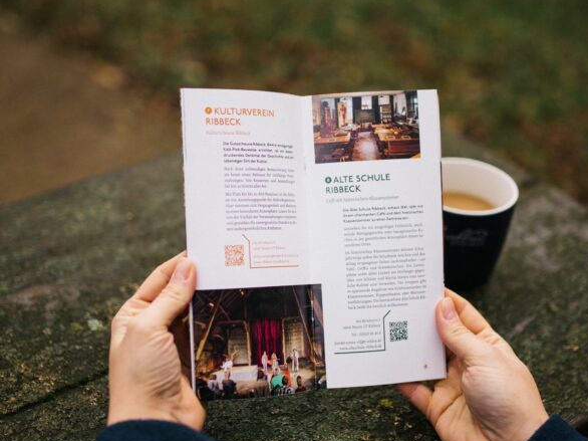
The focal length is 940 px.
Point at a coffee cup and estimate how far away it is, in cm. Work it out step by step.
Location: (475, 219)
Edge pixels: (469, 287), (479, 161)
Apparent size = √((479 − 469)² + (287 − 161)²) = 126 px
Physical size ≈ 10.4 cm
Distance = focal length × physical size / apparent size = 940 × 10.4 / 126 = 77.6 cm
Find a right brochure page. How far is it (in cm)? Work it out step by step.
Location: (376, 234)
Edge pixels: (368, 93), (384, 383)
Apparent size = √((384 − 368)² + (383 − 93)²) = 290 px
Physical size ≈ 20.9 cm
Distance = focal length × physical size / apparent size = 940 × 20.9 / 290 = 67.7 cm
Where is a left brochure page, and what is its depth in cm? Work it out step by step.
Location: (247, 237)
Edge pixels: (238, 92), (256, 394)
Apparent size = √((256 − 238)² + (394 − 92)²) = 303 px
Physical size ≈ 21.3 cm
Distance = focal length × physical size / apparent size = 940 × 21.3 / 303 = 66.1 cm
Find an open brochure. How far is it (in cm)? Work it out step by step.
Location: (313, 240)
Edge pixels: (310, 98), (313, 388)
Apparent size = √((313 − 310)² + (388 − 98)²) = 290 px
Physical size ≈ 20.8 cm
Distance = focal length × physical size / apparent size = 940 × 20.8 / 290 = 67.4 cm
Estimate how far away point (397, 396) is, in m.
0.709
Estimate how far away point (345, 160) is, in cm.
67.6
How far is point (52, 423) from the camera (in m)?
0.675
